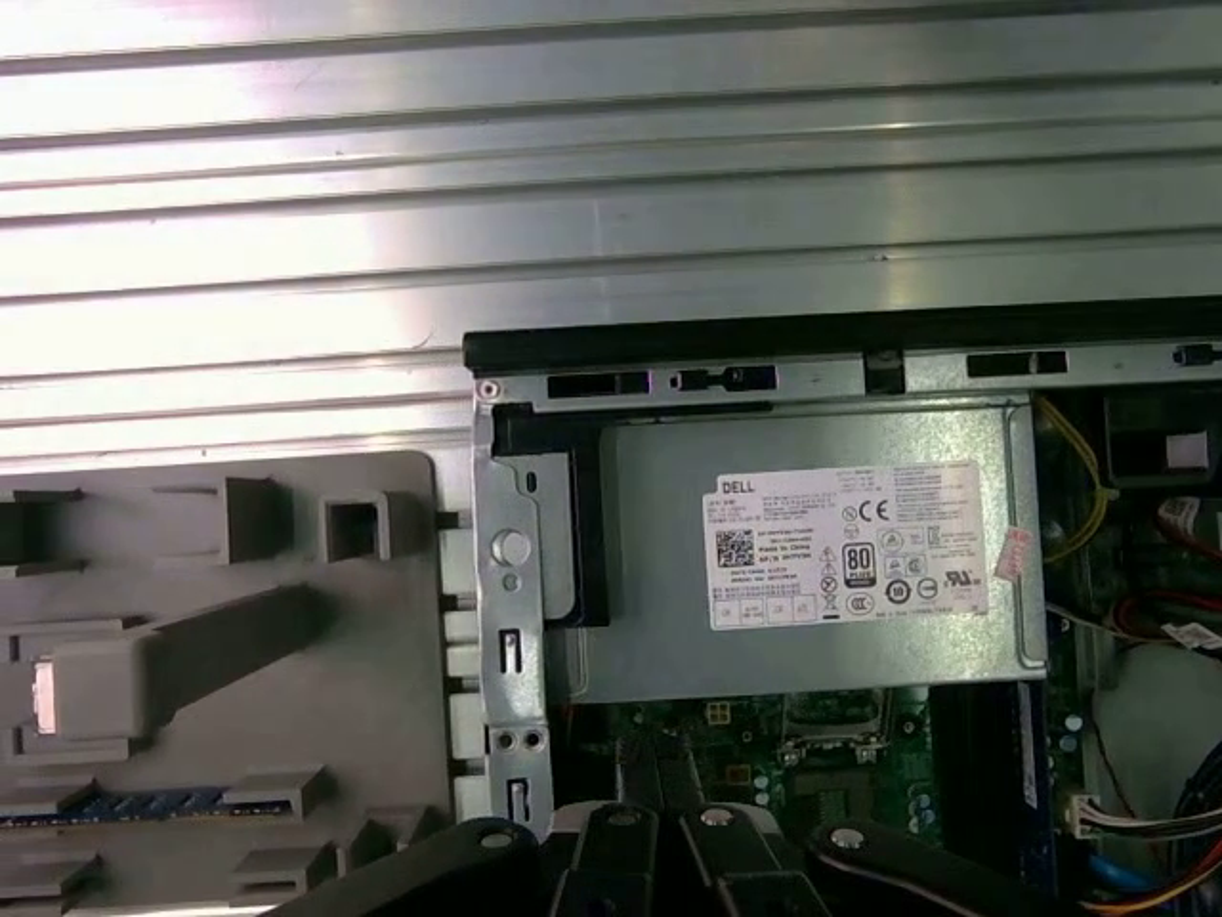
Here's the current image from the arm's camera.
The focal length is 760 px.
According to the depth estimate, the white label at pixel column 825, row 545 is twenty-one centimetres from the camera.
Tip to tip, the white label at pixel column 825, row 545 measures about eight centimetres.
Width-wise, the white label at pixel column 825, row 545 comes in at four centimetres.
